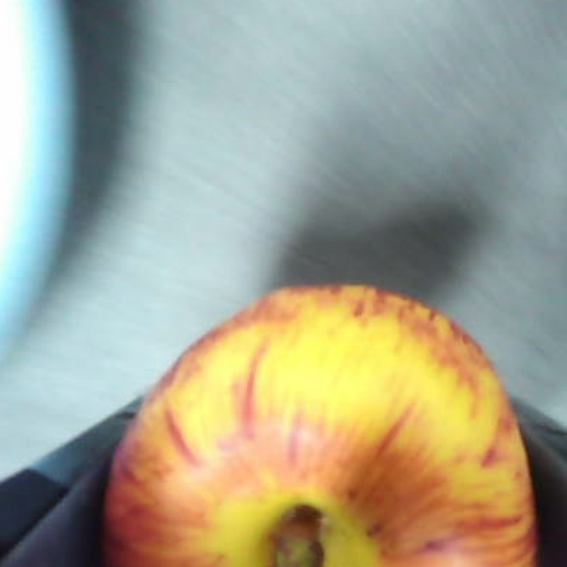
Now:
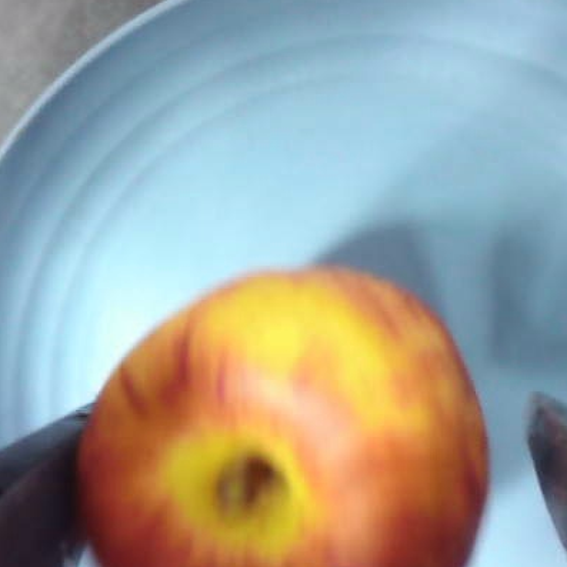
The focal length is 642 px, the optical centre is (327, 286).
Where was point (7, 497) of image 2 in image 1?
on the gripper
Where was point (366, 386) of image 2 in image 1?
moved
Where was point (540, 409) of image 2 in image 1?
on the gripper
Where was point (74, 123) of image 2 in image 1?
out of view
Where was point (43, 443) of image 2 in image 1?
on the gripper
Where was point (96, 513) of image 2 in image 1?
on the gripper
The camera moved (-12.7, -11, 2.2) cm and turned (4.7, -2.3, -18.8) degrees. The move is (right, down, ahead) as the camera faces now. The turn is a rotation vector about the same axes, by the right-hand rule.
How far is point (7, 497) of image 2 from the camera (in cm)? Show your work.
In image 1: it moves with the camera, so can't triangulate
Estimated depth ≈ 9.1 cm
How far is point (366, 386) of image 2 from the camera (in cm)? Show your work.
In image 1: it moved, so can't triangulate
Estimated depth ≈ 8.6 cm
